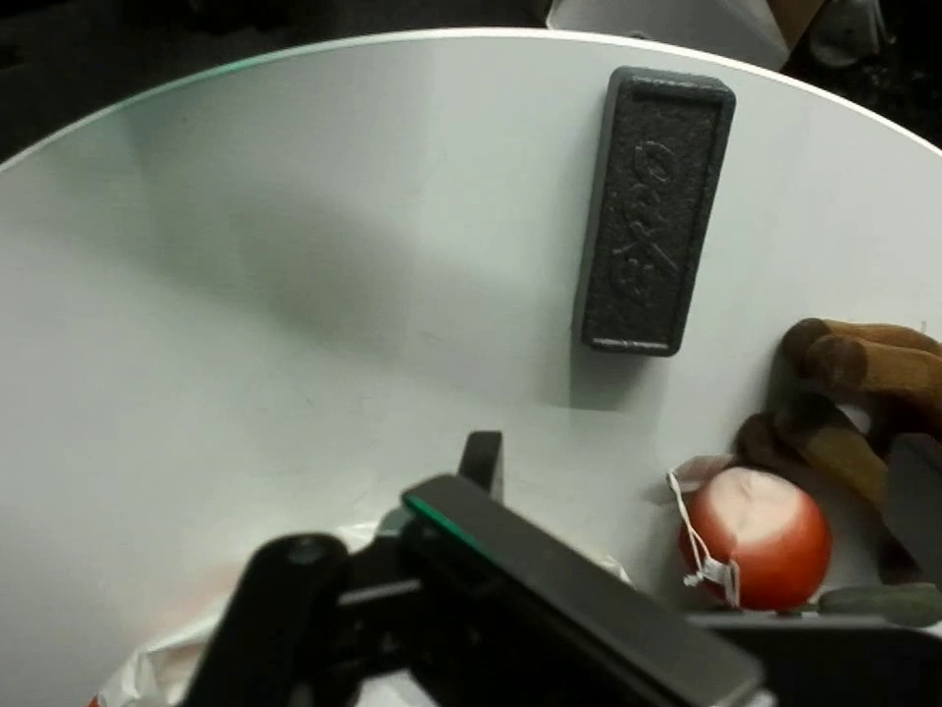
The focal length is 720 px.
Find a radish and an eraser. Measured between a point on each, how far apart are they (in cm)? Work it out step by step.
Radish: pixel (769, 555), depth ≈ 37.4 cm
Eraser: pixel (657, 212), depth ≈ 32.9 cm
Gap across the image ≈ 18.1 cm
Depth gap = 37.4 - 32.9 = 4.5 cm
Total distance = √(gap across the image² + depth gap²) = √(18.1² + 4.5²) = 18.7 cm
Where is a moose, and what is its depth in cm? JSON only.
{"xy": [927, 389], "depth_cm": 35.4}
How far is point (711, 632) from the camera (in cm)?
7.9
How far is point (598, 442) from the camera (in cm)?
42.2
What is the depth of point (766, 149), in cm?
34.6
